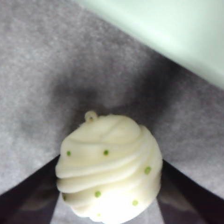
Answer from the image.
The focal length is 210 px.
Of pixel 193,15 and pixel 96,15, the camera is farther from pixel 96,15.
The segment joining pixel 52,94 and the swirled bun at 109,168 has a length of 49 millimetres.
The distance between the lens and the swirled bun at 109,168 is 91 millimetres.
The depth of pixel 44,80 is 107 millimetres.
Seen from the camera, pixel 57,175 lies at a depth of 98 millimetres.
